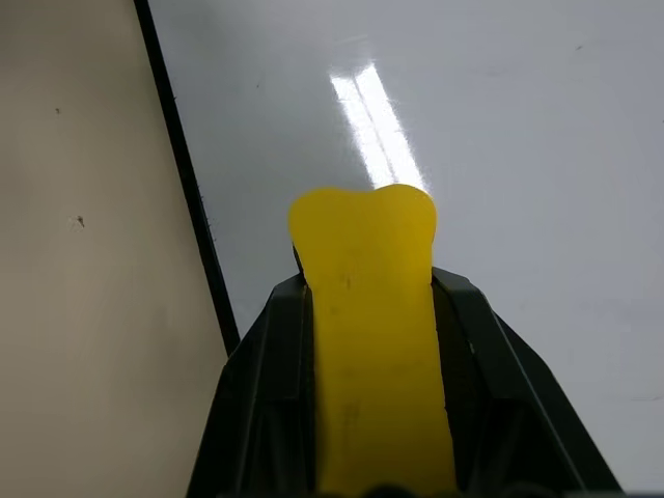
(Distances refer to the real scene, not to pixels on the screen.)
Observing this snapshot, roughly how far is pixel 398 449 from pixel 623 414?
2.99 inches

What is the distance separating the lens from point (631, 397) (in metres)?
0.109

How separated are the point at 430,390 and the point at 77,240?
0.336 feet

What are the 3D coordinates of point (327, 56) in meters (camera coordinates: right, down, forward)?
(0.000, -0.062, 0.131)

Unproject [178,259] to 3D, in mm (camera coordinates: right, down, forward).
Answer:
(-44, 3, 123)

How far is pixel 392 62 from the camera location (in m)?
0.129

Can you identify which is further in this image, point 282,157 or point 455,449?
point 282,157

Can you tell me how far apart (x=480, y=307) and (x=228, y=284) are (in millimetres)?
72

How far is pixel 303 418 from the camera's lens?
0.061m

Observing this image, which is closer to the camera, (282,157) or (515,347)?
(515,347)

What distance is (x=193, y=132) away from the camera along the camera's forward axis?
0.130 m

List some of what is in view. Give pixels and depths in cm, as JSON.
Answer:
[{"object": "eraser", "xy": [368, 281], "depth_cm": 8.6}]

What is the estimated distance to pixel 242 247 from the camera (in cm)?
12.2

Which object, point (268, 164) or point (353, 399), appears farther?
point (268, 164)

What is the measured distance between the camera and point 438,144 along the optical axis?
0.407 feet

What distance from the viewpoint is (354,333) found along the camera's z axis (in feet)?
0.266

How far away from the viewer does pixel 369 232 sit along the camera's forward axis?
0.294 feet

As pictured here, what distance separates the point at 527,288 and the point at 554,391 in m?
0.058
